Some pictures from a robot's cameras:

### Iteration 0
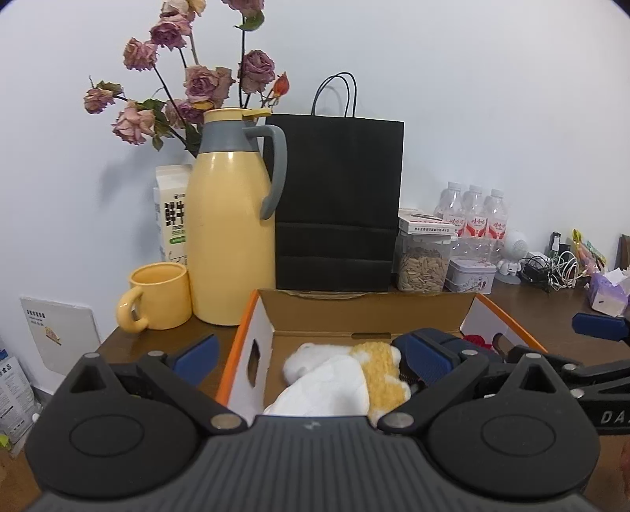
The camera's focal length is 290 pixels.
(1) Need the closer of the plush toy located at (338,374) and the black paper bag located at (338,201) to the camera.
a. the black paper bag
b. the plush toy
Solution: b
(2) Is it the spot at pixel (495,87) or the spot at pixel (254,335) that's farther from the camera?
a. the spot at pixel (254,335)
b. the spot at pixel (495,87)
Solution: b

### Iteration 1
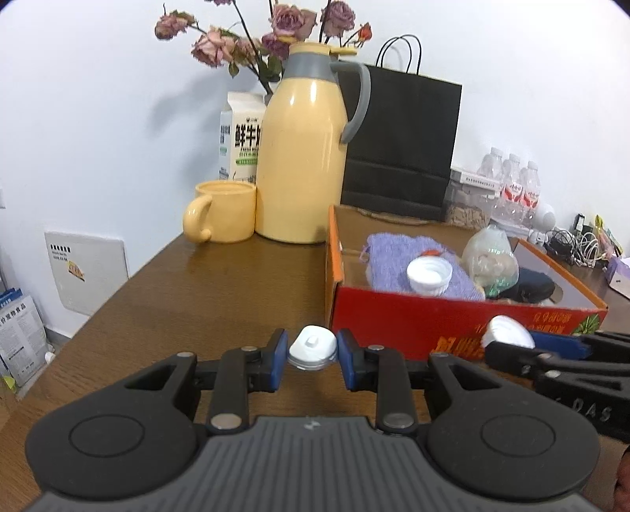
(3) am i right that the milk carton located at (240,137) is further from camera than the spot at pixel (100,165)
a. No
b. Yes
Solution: a
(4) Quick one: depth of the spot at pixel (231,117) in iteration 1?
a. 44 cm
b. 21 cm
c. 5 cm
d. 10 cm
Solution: a
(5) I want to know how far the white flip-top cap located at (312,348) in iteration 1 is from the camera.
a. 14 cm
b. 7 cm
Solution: a
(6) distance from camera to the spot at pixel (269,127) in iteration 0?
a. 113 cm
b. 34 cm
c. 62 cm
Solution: b
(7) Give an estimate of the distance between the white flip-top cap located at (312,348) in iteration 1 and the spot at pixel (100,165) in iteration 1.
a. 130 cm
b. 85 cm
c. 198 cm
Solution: b
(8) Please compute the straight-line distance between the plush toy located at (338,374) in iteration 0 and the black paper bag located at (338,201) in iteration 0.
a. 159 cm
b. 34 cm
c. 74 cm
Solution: b
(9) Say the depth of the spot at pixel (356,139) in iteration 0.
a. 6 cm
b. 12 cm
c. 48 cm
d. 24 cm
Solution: c
